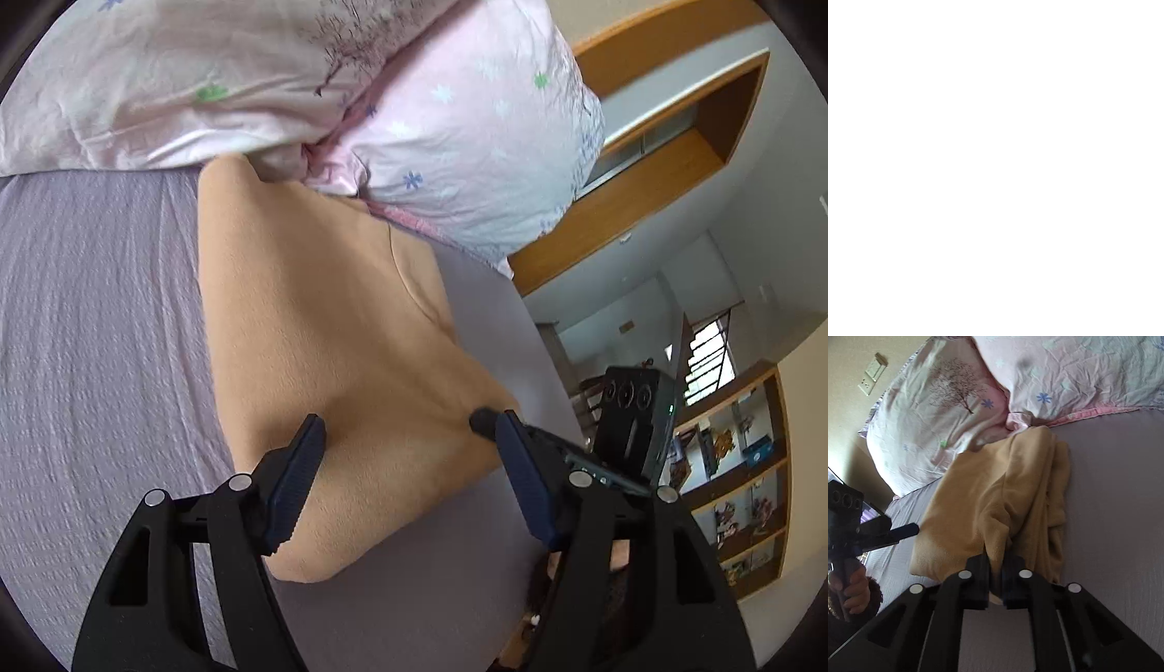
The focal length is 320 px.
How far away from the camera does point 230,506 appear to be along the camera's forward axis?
63 mm

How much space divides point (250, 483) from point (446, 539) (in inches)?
7.34

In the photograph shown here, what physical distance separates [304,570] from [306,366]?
0.307ft

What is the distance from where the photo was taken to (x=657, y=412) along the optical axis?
0.167 meters

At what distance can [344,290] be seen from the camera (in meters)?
0.196

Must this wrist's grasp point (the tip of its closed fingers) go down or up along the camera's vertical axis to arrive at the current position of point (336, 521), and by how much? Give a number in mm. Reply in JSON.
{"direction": "down", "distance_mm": 42}

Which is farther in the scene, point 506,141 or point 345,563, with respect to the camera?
point 506,141

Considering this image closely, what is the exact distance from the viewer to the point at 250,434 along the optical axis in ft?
0.397

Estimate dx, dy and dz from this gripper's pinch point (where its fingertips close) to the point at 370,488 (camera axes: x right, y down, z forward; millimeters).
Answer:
(-19, 34, 1)

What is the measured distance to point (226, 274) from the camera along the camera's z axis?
145 mm

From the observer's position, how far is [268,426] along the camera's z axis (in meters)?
0.124

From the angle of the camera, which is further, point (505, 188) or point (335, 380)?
point (505, 188)

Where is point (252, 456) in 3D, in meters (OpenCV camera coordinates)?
(-0.068, 0.051, 0.117)

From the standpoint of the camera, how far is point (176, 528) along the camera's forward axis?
5.6 cm

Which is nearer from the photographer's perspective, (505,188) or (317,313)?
(317,313)

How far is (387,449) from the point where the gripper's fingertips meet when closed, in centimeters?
2.8

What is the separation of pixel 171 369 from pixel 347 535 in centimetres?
11.5

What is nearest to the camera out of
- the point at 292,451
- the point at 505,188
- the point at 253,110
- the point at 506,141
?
the point at 292,451

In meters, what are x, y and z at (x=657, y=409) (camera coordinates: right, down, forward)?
(0.168, 0.050, 0.168)

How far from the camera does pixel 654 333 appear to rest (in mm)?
3789

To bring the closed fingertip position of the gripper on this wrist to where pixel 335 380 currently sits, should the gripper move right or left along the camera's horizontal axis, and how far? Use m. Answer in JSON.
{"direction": "left", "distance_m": 0.036}

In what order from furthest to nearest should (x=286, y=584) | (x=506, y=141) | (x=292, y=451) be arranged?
(x=506, y=141) → (x=286, y=584) → (x=292, y=451)

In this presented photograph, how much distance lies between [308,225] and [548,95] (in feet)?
1.035

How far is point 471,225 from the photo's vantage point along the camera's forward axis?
435 mm

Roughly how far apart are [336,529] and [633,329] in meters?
5.097

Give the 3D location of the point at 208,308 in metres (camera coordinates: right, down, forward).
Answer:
(-0.108, -0.015, 0.144)

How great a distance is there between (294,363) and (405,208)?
294 mm
